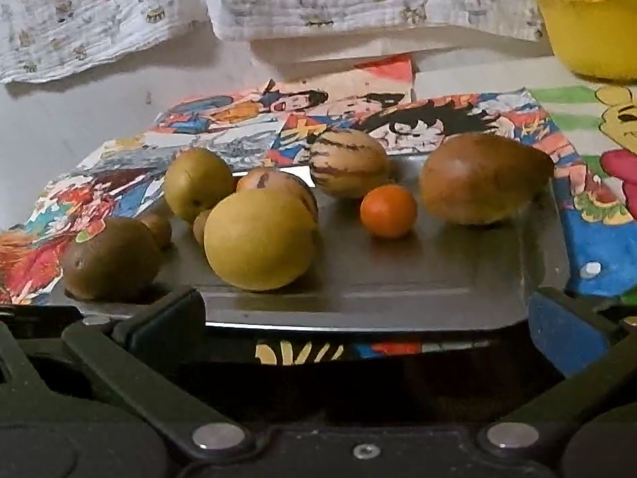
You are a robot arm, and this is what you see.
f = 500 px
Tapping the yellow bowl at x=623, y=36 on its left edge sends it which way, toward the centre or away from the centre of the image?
Away from the centre.

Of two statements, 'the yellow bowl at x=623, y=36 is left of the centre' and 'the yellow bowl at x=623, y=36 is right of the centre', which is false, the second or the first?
The first.

